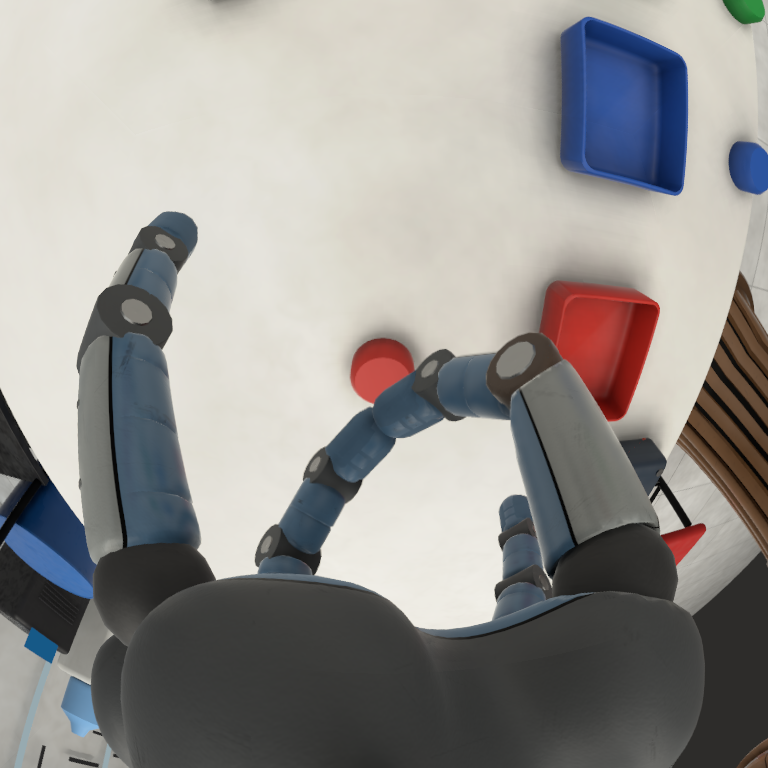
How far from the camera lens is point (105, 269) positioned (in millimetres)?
232

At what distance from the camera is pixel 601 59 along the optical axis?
15.1 cm

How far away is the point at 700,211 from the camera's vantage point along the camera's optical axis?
0.205 meters

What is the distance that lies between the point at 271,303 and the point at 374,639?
10.06 inches

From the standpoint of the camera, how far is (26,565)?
1.243 metres

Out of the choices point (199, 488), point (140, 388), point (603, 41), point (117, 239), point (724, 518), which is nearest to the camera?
point (140, 388)

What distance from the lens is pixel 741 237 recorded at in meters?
0.210

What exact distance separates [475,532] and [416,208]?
1.161 ft

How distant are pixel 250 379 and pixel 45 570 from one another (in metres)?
1.620

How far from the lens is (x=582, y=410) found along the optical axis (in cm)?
7.1

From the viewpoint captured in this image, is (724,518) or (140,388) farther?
(724,518)

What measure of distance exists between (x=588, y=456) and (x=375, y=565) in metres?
0.443

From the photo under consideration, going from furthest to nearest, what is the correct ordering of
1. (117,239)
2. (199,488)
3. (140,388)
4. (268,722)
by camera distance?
(199,488) → (117,239) → (140,388) → (268,722)

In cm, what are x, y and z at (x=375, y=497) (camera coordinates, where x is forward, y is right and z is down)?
(36.6, -0.9, 11.6)

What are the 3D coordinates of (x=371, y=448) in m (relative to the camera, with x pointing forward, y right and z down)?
(0.148, -0.005, 0.026)

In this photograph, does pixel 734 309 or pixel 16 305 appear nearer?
pixel 16 305

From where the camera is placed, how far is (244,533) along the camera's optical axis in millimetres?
406

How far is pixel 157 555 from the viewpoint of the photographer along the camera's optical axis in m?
0.046

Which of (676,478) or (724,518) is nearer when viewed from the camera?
(676,478)

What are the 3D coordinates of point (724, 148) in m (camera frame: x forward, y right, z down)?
(0.170, 0.291, -0.201)

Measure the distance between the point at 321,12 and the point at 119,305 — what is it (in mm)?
231

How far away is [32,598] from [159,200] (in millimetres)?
2442

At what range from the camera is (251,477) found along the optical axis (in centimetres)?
35.1
